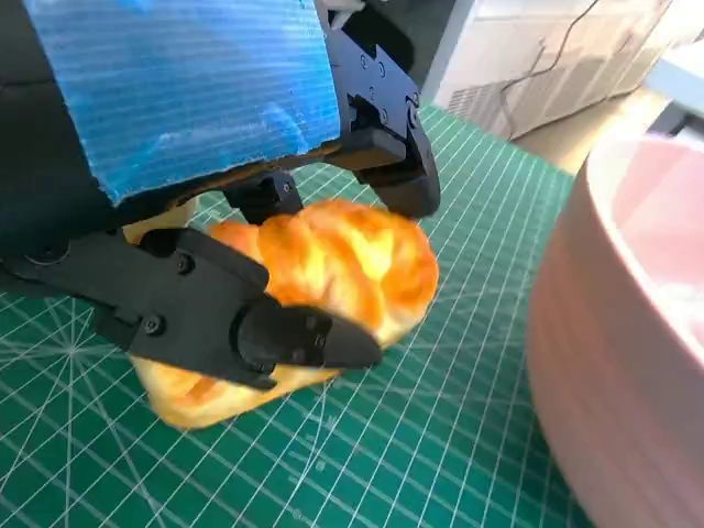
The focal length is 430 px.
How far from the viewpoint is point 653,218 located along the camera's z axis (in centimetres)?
18.2

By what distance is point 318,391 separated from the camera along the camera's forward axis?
0.520ft

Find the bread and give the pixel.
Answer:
(340, 265)

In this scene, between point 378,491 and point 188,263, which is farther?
point 378,491

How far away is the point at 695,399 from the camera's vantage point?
0.258 ft

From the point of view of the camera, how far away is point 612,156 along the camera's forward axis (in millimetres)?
147

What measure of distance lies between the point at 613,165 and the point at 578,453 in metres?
0.099

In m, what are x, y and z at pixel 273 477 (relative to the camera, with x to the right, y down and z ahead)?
(-0.024, 0.065, 0.133)

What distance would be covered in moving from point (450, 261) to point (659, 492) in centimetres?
15.8

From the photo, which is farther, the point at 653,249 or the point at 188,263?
the point at 653,249

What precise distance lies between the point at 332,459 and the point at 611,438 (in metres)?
0.083

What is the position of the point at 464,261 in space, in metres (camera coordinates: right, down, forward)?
(0.064, -0.003, 0.243)

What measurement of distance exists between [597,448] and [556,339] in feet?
0.092

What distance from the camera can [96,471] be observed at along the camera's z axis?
0.120 m

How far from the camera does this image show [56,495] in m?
0.114

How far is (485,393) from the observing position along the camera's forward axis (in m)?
0.181

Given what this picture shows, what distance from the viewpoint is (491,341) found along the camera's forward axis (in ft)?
0.670

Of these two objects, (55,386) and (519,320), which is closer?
(55,386)
